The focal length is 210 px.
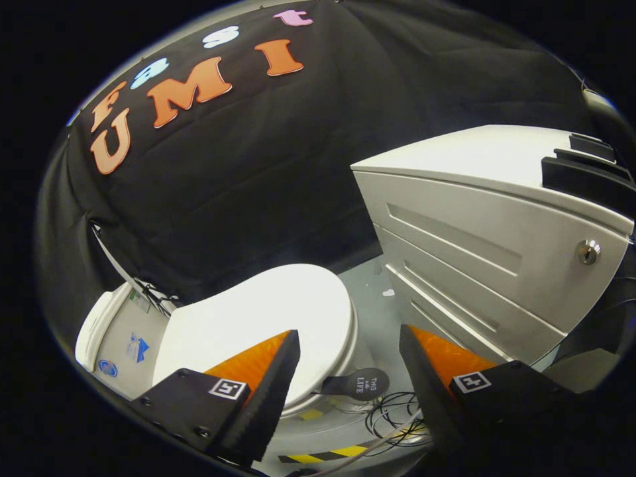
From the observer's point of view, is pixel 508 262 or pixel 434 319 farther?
pixel 434 319

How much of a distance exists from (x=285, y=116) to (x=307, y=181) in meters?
0.368

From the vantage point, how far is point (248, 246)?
3.570ft

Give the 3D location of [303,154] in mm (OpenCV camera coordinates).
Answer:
(-76, -429, 880)

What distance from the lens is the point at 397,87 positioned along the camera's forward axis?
0.721m

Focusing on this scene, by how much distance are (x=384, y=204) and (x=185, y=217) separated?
3.223 ft

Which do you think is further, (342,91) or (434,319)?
(342,91)

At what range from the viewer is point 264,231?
1061 millimetres

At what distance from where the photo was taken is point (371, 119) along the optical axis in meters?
0.824

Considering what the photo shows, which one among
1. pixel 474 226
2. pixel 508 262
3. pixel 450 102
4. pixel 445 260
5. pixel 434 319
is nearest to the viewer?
pixel 508 262

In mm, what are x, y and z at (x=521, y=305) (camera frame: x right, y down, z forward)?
(194, 76, 124)

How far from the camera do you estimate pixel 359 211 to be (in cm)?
110.7

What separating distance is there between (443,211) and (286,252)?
1014 millimetres

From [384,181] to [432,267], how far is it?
16.1cm

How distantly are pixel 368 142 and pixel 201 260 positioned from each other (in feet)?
3.703

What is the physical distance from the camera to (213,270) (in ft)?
3.704

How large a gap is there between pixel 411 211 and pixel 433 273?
12.2cm

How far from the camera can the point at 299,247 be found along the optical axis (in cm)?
115.5

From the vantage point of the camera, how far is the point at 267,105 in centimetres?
72.2

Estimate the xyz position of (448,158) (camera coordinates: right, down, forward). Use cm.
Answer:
(15.0, -11.2, 20.1)

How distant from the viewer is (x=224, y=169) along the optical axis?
84.3 cm

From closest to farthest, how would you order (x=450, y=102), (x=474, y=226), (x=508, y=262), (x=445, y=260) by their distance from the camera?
1. (x=508, y=262)
2. (x=474, y=226)
3. (x=445, y=260)
4. (x=450, y=102)

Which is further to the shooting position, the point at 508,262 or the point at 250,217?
the point at 250,217
